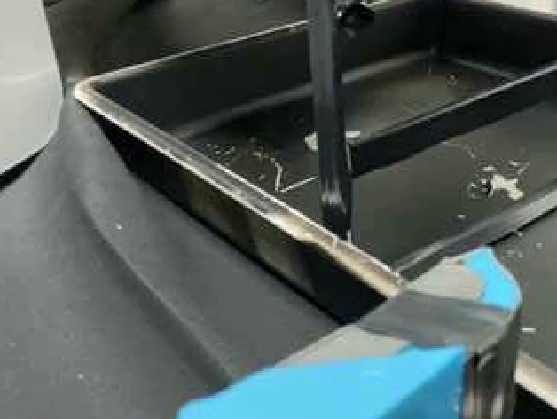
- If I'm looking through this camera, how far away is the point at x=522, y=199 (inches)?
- About 14.6 in from the camera.
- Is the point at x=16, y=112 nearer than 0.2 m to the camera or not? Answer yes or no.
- No
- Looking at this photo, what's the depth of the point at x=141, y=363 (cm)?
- Its depth is about 29.8 cm.
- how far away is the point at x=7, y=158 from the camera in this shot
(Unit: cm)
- It's about 43.6 cm away.
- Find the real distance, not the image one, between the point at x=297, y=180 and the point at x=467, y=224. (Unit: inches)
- 3.8 in
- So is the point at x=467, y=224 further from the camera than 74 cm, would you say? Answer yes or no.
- No
